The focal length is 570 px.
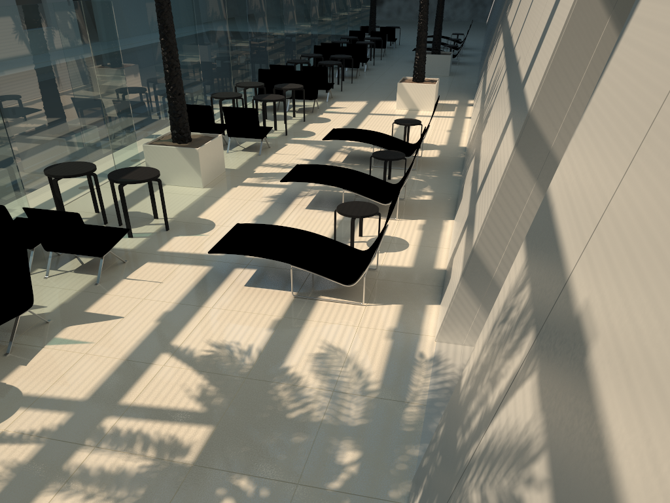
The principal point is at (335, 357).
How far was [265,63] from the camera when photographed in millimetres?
16313

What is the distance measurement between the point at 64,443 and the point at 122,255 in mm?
3560

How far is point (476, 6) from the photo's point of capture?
129 feet

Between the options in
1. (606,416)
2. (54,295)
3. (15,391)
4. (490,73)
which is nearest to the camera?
(606,416)

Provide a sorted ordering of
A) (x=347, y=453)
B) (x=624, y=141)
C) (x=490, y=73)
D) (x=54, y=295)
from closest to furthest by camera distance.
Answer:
(x=624, y=141), (x=347, y=453), (x=54, y=295), (x=490, y=73)

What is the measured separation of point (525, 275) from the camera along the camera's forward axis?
2.70 metres

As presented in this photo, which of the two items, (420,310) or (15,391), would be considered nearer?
(15,391)

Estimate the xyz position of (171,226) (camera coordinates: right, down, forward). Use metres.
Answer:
(-2.36, -1.89, 8.22)

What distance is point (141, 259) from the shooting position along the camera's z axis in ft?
23.9

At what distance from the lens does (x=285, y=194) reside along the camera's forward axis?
9423 millimetres

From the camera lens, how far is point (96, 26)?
8.77 metres

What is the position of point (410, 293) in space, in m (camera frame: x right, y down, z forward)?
(0.87, -0.74, 6.59)

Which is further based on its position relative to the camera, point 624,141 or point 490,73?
point 490,73

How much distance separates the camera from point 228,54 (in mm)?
13843

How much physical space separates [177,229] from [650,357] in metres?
7.69

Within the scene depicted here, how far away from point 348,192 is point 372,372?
509cm

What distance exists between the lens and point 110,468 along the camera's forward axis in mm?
4263

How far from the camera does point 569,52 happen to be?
163 inches

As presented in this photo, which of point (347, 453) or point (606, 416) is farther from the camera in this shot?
point (347, 453)

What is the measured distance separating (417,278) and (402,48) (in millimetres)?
23932

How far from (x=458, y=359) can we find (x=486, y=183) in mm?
1824

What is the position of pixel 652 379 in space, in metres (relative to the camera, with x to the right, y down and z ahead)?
(0.67, 0.05, 1.21)

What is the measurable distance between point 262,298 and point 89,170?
3.44 meters
